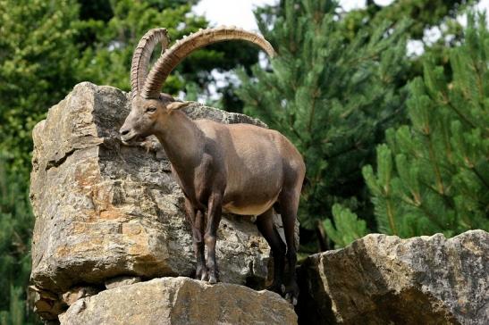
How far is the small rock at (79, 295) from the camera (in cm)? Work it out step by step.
Opposite edges: (62, 301), (94, 286)
True size ≈ 31.5 cm
Apparent size = sqrt((94 - 62)^2 + (301 - 286)^2) = 35 px
Focal length ≈ 2160 px
Depth = focal length * true size / apparent size = 2160 * 31.5 / 35 = 1944.0 cm
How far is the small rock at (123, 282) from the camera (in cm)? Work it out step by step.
Opposite edges: (104, 286), (140, 278)
True size ≈ 32.3 cm
Apparent size = sqrt((140 - 104)^2 + (286 - 278)^2) = 37 px
Depth = focal length * true size / apparent size = 2160 * 32.3 / 37 = 1885.6 cm
